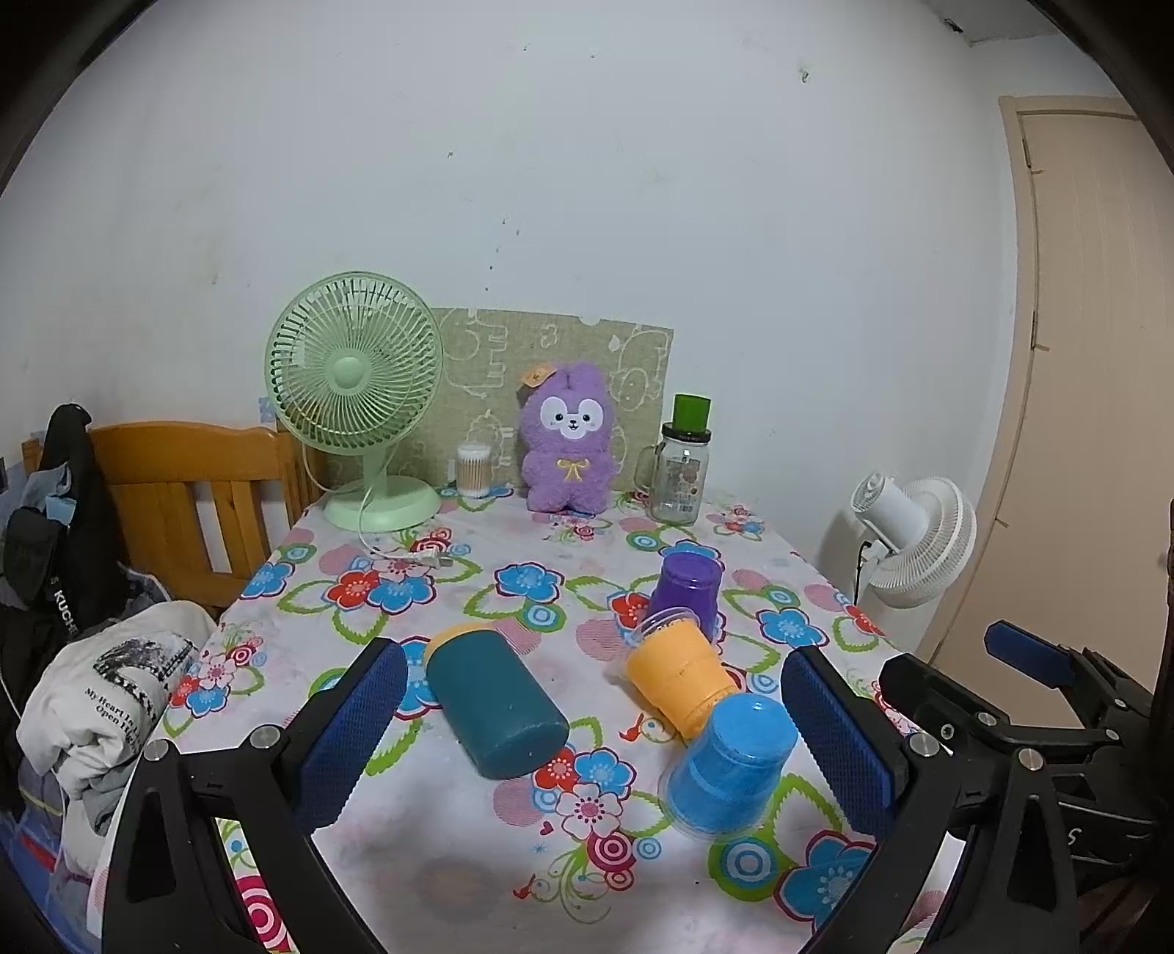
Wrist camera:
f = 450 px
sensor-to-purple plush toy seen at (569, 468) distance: 25 inches
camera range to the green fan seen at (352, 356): 16 inches
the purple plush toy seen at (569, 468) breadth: 5 inches
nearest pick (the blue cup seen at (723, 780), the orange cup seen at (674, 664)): The blue cup
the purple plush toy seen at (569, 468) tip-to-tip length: 9 inches
